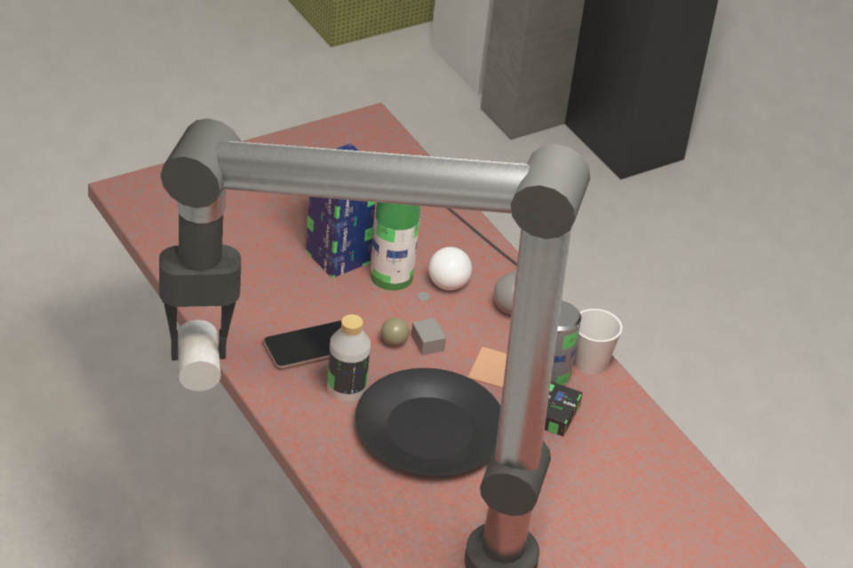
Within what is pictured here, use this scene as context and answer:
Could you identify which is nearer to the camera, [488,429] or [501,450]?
[501,450]

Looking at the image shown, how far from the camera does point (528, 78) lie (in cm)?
464.1

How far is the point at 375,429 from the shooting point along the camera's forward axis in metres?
2.895

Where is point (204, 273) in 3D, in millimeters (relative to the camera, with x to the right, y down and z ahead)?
(-275, -13, 2519)

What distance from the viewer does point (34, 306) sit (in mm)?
4175

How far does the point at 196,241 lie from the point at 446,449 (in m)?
0.582

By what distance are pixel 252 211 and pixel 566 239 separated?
1.013 meters

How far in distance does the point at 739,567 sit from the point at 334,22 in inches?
97.04

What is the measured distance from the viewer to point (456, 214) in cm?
328.8

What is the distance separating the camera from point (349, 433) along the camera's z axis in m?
2.899

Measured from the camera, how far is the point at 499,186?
7.574ft

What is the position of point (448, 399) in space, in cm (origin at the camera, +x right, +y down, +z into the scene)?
(3.2, 16.9, 296.1)

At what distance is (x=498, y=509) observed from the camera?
261.3cm

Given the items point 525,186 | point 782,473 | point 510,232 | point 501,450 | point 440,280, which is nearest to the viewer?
point 525,186

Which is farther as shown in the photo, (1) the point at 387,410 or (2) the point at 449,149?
(2) the point at 449,149

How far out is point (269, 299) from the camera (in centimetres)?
310.0

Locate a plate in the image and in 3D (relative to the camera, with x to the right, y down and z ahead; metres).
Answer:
[428,421], at (0.003, 0.198, 2.926)

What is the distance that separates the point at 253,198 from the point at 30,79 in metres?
1.654
